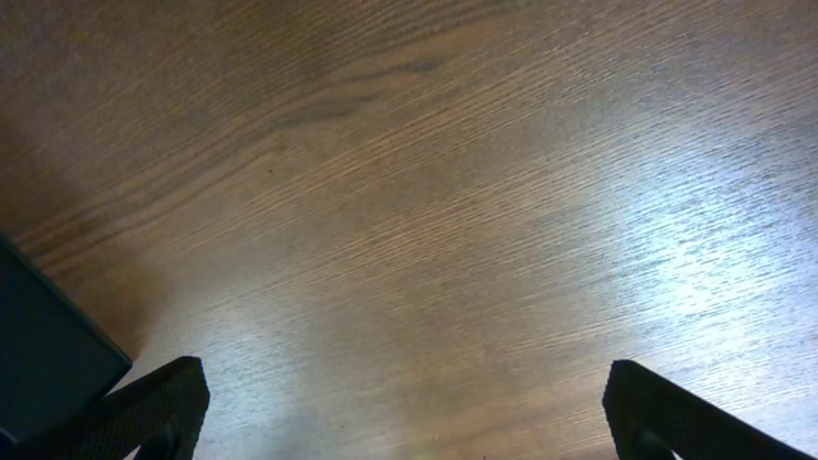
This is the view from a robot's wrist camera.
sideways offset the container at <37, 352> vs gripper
Centering the tool tip on the container at <37, 352> calls for a sideways translation of 24.7 cm left.
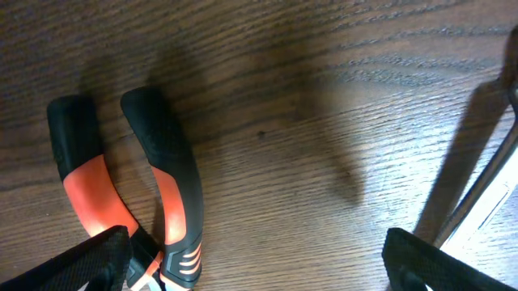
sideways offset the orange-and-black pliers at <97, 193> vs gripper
Centering the tool tip on the orange-and-black pliers at <97, 193> calls for a sideways translation of 6.5 cm left.
